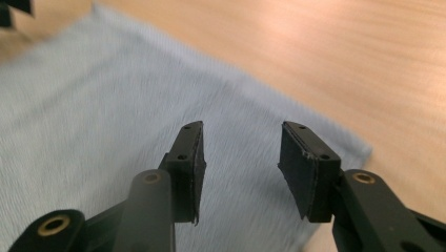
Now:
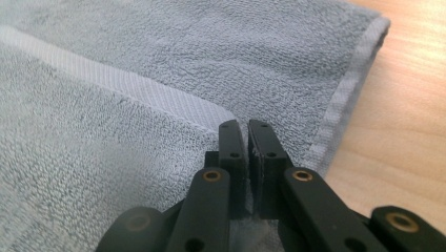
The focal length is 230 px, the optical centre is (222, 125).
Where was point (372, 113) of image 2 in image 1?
[427, 40]
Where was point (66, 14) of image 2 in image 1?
out of view
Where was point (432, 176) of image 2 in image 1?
out of view
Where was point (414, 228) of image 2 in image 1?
on the gripper
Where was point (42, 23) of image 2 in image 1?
out of view
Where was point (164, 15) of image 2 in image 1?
out of view
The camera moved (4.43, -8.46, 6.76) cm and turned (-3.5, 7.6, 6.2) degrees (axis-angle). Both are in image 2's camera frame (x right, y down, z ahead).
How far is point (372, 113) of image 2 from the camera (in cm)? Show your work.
Same point in image 1: (427, 40)
Lens distortion: small
Without the rotation = (427, 40) rotated by (3.5, -7.6, -6.2) degrees = (372, 14)
Shift in y = 14 - 113 = -99 px
Pixels from centre = 14 - 125 = -111 px
Depth = (focal length * move down - pixels from centre * move ahead) / shift = (230 * (-8.46) - (-111) * 6.76) / (-99) = (-1945.8 - (-750.36)) / (-99) = -1195.44 / (-99) = 12.1 cm
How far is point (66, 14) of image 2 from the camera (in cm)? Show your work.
Same point in image 1: out of view, so can't triangulate
Estimated depth ≈ 19.4 cm
